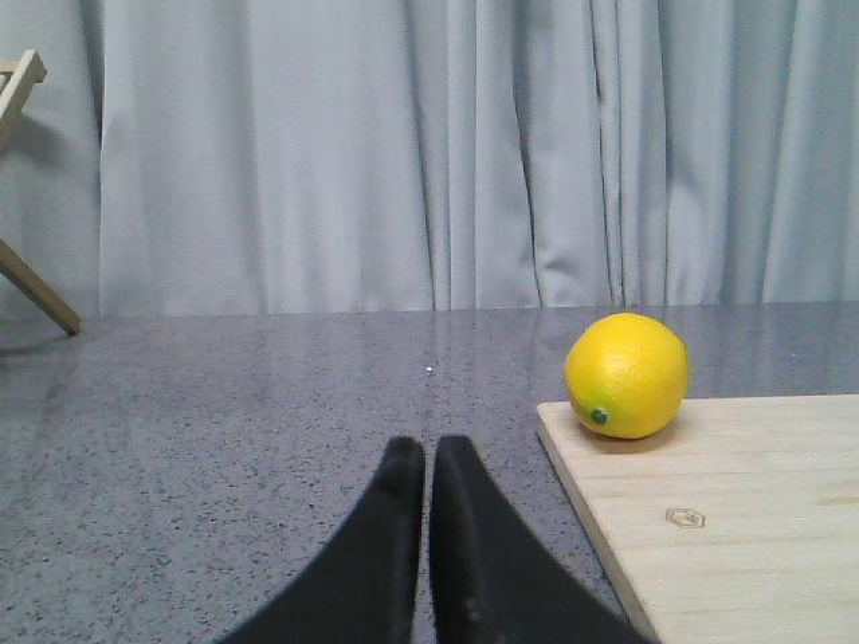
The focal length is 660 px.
Give your best guess for how wide the lemon is.
1) 119mm 2) 67mm
2
Estimate how far from the lens the lemon is.
1) 350mm 2) 580mm
1
